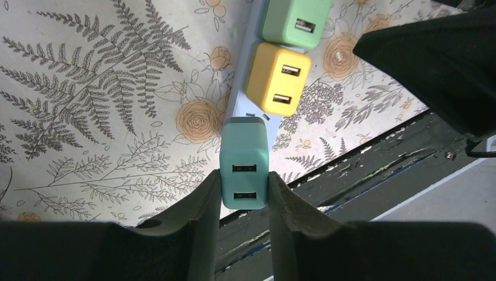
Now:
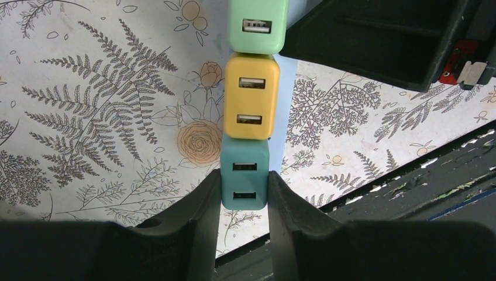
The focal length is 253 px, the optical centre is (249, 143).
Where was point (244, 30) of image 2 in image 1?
[295, 26]
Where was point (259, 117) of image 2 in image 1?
[289, 98]
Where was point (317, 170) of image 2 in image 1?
[291, 151]
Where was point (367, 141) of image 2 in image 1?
[329, 130]
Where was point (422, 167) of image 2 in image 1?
[361, 152]
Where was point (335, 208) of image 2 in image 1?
[299, 184]
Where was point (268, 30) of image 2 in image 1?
[311, 30]
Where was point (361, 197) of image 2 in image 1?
[319, 175]
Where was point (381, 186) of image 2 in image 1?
[334, 166]
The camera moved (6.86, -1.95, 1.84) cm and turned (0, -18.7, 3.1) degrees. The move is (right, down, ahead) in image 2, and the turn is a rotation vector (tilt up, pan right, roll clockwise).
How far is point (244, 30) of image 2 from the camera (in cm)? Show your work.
Match in image 1: (295, 26)
Lens distortion: small
With the camera's turn undone = (295, 26) rotated by (0, 18.7, -3.1) degrees = (382, 7)
Shift in x = 382 − 244 = 138 px
Pixels from centre = 382 − 249 = 133 px
Depth = (focal length × move right − pixels from centre × move ahead) ÷ shift = (253 × 6.86 − 133 × 1.84) ÷ 138 = (1735.58 − 244.72) ÷ 138 = 1490.86 ÷ 138 = 10.8 cm
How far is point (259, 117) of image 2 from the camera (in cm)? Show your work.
Match in image 1: (289, 98)
Lens distortion: small
With the camera's turn undone = (289, 98) rotated by (0, 18.7, -3.1) degrees = (379, 88)
Shift in x = 379 − 259 = 120 px
Pixels from centre = 379 − 249 = 130 px
Depth = (focal length × move right − pixels from centre × move ahead) ÷ shift = (253 × 6.86 − 130 × 1.84) ÷ 120 = (1735.58 − 239.2) ÷ 120 = 1496.38 ÷ 120 = 12.5 cm
